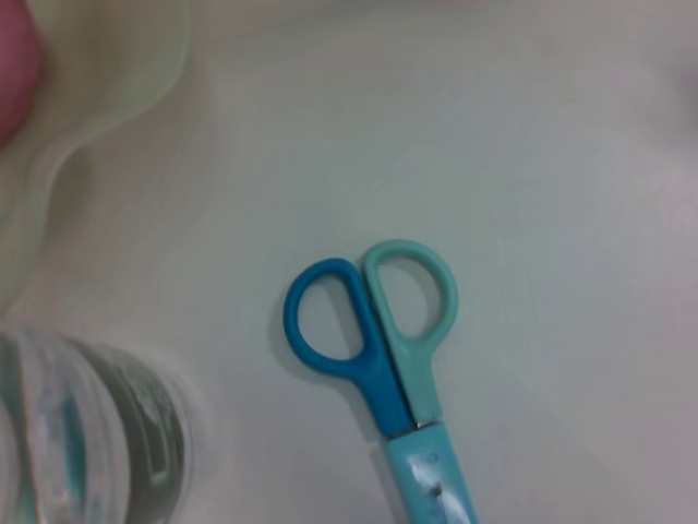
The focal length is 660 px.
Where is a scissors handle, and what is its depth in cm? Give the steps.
Position in the image: (410, 352)
Edge pixels: (386, 338), (456, 314)
Size in pixels = sqrt((456 - 386)^2 + (338 - 314)^2) = 74 px
Actual size ≈ 2.3 cm
Depth = focal length * actual size / size in pixels = 660 * 2.3 / 74 = 20.5 cm
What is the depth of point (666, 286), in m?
0.210
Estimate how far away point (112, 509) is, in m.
0.111
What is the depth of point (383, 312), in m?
0.196
